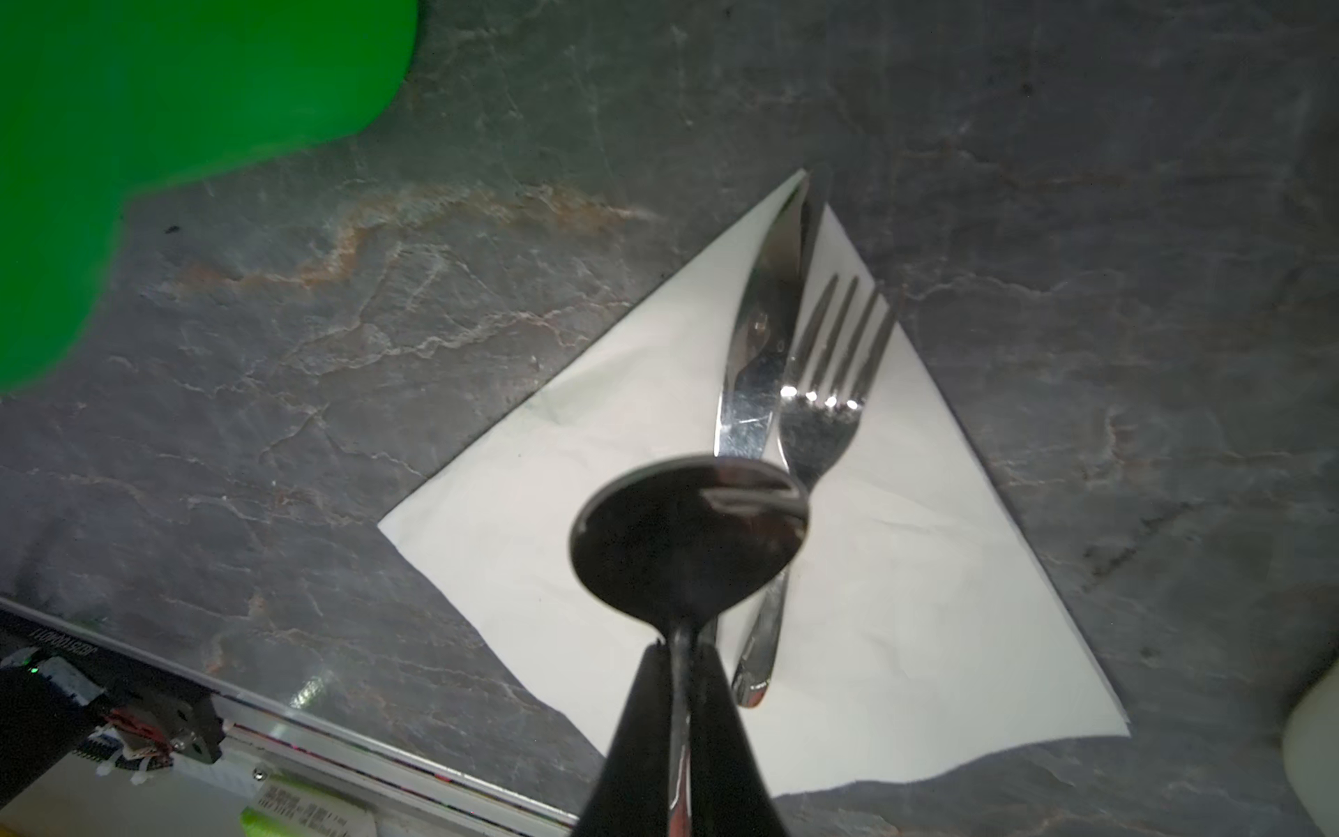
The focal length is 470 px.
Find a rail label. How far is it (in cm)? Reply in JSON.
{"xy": [311, 804], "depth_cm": 29.8}
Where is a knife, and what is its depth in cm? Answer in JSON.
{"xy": [761, 347], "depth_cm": 13.0}
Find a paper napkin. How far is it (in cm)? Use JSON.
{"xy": [906, 579], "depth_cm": 15.2}
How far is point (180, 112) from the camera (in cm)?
7.1
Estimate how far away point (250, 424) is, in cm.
18.6
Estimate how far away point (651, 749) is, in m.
0.07
